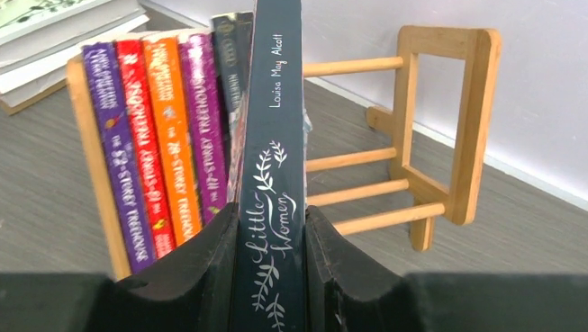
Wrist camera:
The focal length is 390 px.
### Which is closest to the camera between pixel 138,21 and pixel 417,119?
Pixel 138,21.

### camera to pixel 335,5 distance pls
49.9 cm.

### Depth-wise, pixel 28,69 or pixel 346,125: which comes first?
Pixel 28,69.

